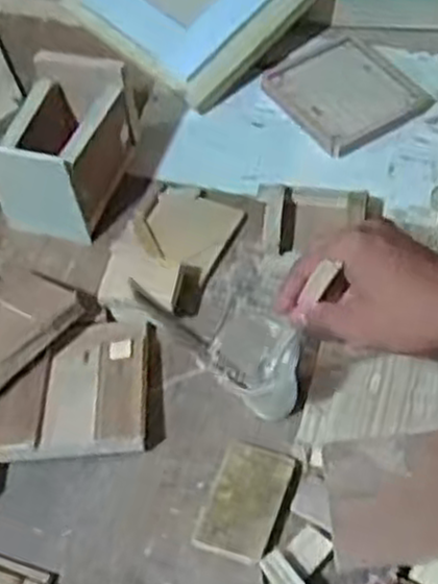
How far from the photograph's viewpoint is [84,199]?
828mm

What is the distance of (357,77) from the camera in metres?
0.960

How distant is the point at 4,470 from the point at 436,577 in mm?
373

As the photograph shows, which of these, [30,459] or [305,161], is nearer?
[30,459]

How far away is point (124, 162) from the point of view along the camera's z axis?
90.6cm

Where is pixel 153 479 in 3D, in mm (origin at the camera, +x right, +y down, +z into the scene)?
(-56, 162, 692)

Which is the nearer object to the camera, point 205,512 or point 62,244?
point 205,512

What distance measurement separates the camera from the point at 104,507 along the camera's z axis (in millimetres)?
686

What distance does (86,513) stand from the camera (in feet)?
2.248

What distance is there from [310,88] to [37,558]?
597mm

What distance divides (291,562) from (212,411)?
0.591 feet

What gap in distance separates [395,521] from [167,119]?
1.867 feet

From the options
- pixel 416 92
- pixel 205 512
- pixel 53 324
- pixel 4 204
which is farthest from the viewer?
pixel 416 92

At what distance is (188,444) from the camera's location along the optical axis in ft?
2.330

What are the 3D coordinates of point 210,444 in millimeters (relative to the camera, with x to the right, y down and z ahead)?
(-7, 136, 712)

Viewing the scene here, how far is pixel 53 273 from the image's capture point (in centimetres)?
84.3

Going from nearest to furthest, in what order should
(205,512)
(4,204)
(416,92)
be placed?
(205,512), (4,204), (416,92)

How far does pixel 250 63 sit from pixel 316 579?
2.004 ft

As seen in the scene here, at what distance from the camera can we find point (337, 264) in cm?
50.4

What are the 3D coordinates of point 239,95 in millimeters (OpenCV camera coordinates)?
(26, -237, 980)

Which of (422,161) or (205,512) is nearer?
(205,512)

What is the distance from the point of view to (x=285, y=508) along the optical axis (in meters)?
0.668

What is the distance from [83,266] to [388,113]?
0.388 metres
